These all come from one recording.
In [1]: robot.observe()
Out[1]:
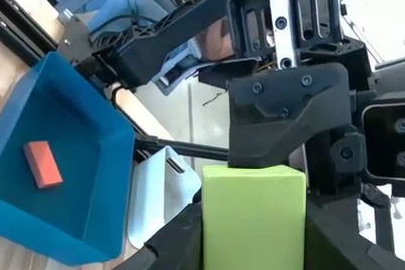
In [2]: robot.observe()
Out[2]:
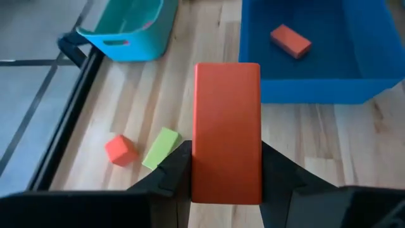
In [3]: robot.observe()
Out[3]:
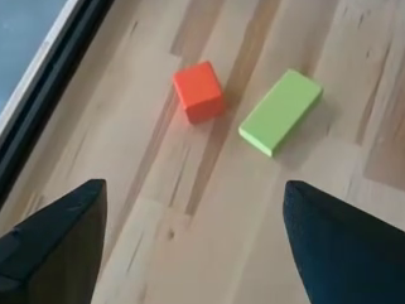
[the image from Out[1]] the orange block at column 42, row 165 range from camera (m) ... 0.421
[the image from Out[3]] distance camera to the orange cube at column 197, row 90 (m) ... 0.288
